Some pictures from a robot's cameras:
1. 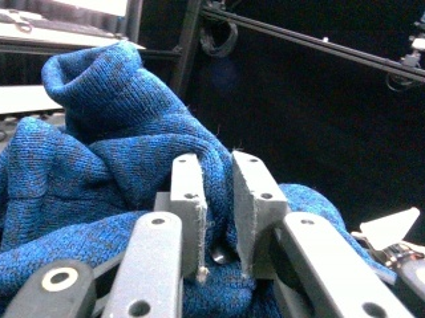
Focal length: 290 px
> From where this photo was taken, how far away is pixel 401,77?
Somewhere near 1.13 metres.
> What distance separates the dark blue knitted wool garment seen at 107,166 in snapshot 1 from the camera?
Depth: 0.13 metres.
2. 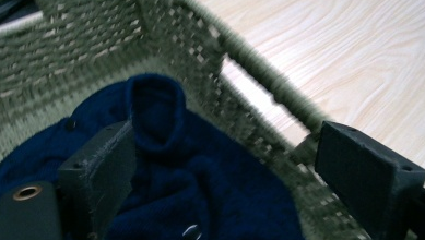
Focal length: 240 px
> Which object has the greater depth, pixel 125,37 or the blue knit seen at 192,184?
pixel 125,37
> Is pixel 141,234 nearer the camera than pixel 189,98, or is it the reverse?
That would be pixel 141,234.
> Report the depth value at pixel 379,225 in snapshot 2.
It's roughly 0.07 metres from the lens.
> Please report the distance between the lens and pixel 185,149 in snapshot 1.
Looks like 0.12 metres.
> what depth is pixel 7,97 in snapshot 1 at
It's 1.46 metres away.
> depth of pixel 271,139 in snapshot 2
Roughly 0.18 metres.
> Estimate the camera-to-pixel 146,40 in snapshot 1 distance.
It's about 1.71 metres away.
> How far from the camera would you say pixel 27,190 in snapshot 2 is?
It's about 0.06 metres away.
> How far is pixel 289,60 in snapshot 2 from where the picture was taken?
The depth is 0.31 metres.
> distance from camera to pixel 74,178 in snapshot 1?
0.12 metres from the camera.
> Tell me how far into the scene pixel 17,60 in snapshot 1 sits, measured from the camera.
Somewhere near 1.47 metres.
